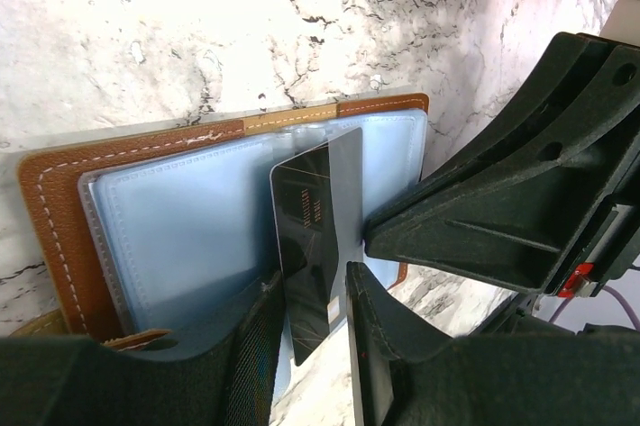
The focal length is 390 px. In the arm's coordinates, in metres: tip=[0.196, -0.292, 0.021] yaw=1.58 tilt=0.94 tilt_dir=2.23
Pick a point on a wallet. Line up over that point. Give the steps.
Wallet: pixel (149, 204)
Spot straight below the gripper: (315, 269)
Gap right in the picture ≈ -0.056 m
Gap up in the picture ≈ 0.040 m
Picture right, in the arm's axes = (cos(yaw), sin(yaw)) = (cos(1.58), sin(1.58)) = (-0.009, 1.000)
Picture up, in the arm's axes = (-sin(yaw), cos(yaw)) = (-1.000, -0.009)
Move = gap right * picture right + gap up * picture up = -0.056 * (-0.009, 1.000) + 0.040 * (-1.000, -0.009) = (-0.039, -0.056) m
New position = tip + move = (0.196, -0.292) + (-0.039, -0.056) = (0.157, -0.348) m
Distance to move = sqrt((-0.039)^2 + (-0.056)^2) = 0.068 m
Lined up before moving (within 0.02 m)? 0.068 >= 0.02, so no
